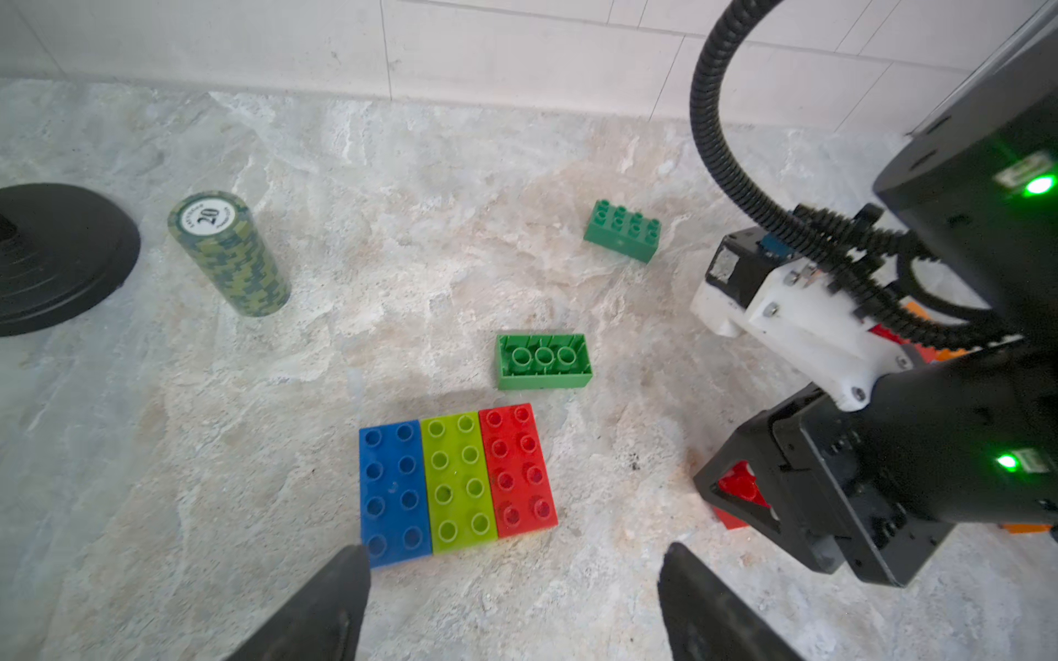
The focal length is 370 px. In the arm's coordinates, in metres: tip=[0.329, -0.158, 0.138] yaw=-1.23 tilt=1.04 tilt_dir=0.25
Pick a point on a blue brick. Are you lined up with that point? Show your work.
Blue brick: pixel (394, 513)
Where the gripper would land if it went straight down: (476, 576)
Error right in the image ≈ -0.043 m
Error up in the image ≈ 0.024 m
Image right, in the arm's axes = (cos(yaw), sin(yaw)) = (cos(-1.23), sin(-1.23)) = (0.334, -0.942)
Image up, in the arm's axes = (-sin(yaw), cos(yaw)) = (0.942, 0.334)
Move = error right * image right + error up * image up = -0.043 * (0.334, -0.942) + 0.024 * (0.942, 0.334) = (0.008, 0.049) m
Target = tip + move = (0.329, -0.158) + (0.008, 0.049) = (0.337, -0.109) m
Length of the move = sqrt(0.008^2 + 0.049^2) = 0.050 m
Lined up (within 0.02 m)? 0.050 >= 0.02, so no
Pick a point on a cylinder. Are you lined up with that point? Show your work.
Cylinder: pixel (211, 221)
Where the gripper would land if it went straight down: (476, 576)
Error right in the image ≈ -0.161 m
Error up in the image ≈ 0.156 m
Image right, in the arm's axes = (cos(yaw), sin(yaw)) = (cos(-1.23), sin(-1.23)) = (0.334, -0.942)
Image up, in the arm's axes = (-sin(yaw), cos(yaw)) = (0.942, 0.334)
Move = error right * image right + error up * image up = -0.161 * (0.334, -0.942) + 0.156 * (0.942, 0.334) = (0.093, 0.204) m
Target = tip + move = (0.329, -0.158) + (0.093, 0.204) = (0.422, 0.046) m
Length of the move = sqrt(0.093^2 + 0.204^2) = 0.224 m
Lined up (within 0.02 m)? 0.224 >= 0.02, so no
